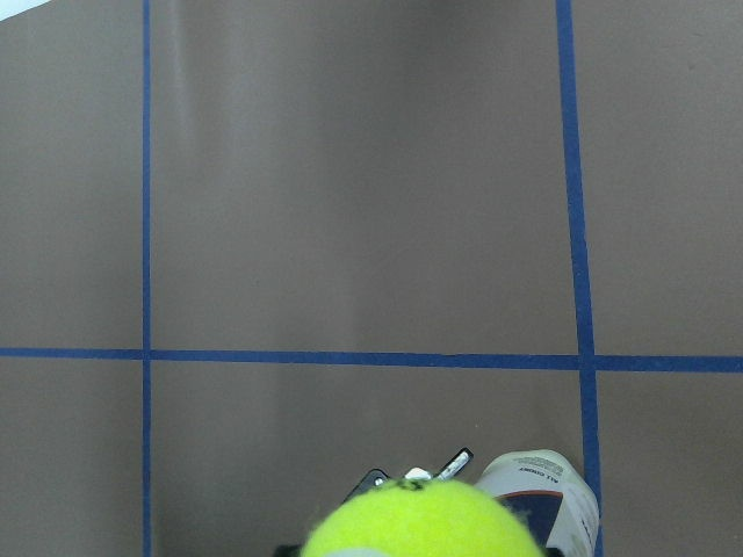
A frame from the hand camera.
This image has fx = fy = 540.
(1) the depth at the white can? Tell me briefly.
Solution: Estimated at 28.5 cm.
